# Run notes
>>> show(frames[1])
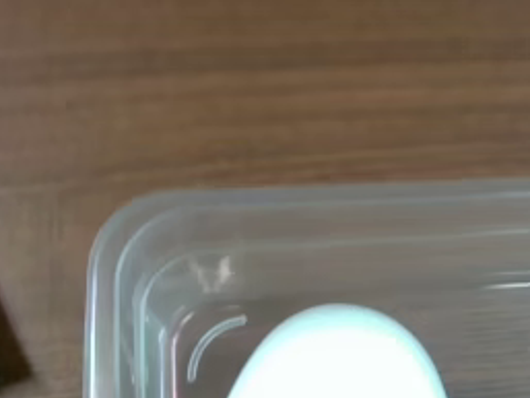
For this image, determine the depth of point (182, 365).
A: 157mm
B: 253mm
B

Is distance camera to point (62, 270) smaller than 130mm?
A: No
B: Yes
A

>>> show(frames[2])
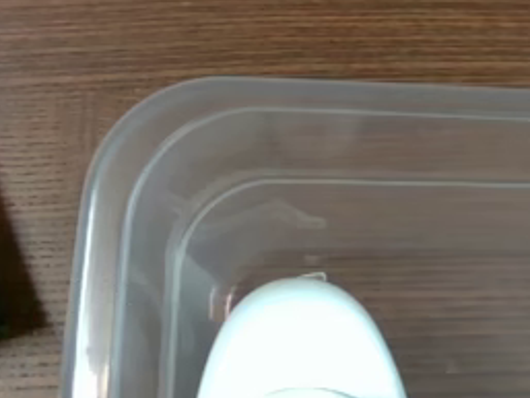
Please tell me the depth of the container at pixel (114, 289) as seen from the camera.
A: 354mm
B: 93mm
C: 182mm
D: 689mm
B

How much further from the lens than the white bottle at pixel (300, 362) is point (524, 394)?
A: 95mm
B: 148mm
A

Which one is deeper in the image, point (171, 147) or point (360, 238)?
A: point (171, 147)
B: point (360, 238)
B

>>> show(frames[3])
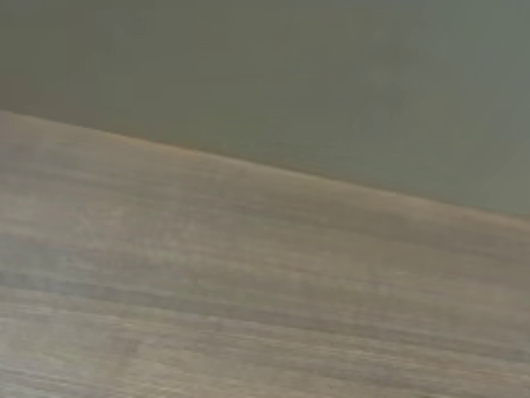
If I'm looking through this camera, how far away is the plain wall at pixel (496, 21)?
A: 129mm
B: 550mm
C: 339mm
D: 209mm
B

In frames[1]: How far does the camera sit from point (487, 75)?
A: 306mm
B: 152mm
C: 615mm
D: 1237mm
A

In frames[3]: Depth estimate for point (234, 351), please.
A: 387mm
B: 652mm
A

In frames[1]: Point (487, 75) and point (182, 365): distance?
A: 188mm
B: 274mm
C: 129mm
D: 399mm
A

